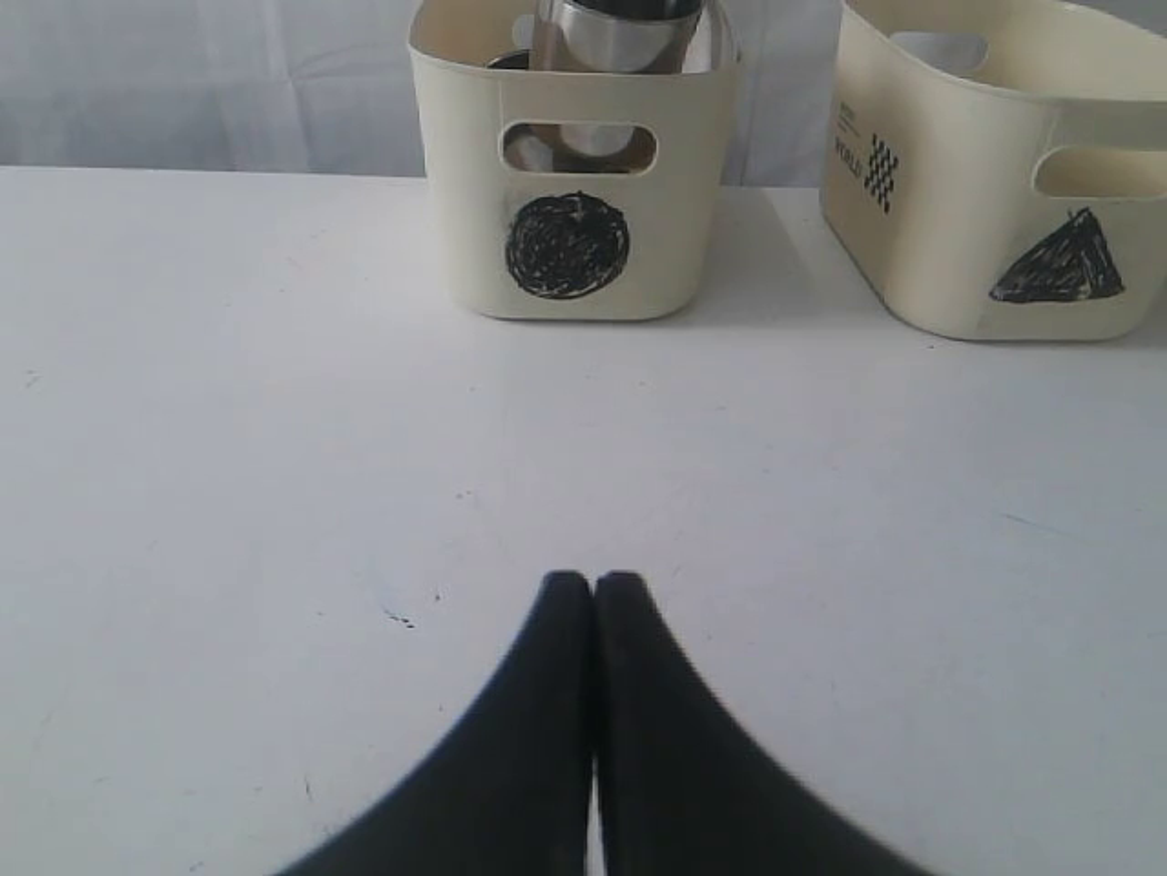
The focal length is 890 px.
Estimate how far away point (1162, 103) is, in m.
0.418
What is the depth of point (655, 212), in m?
0.471
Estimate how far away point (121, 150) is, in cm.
75.9
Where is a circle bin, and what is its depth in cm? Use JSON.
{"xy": [549, 241], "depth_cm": 47.8}
